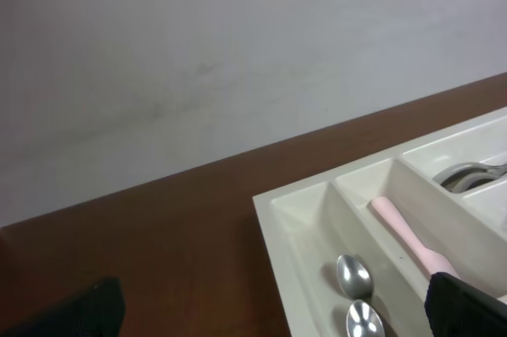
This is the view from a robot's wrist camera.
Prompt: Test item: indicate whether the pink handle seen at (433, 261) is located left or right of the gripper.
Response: right

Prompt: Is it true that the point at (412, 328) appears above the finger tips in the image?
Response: no

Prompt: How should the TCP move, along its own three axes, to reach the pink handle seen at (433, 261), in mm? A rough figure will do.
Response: 141 millimeters right, then 122 millimeters down, then 156 millimeters forward

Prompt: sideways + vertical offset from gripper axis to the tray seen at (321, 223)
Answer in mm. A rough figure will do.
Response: 51 millimeters right, then 139 millimeters down

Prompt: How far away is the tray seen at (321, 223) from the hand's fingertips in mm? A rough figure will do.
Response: about 283 millimeters

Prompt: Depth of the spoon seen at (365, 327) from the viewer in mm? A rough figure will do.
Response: about 230 millimeters

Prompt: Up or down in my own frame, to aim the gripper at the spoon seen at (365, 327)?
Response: down

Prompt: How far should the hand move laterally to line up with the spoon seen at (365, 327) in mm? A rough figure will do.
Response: 64 millimeters right

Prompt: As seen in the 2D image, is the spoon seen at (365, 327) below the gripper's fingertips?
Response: yes

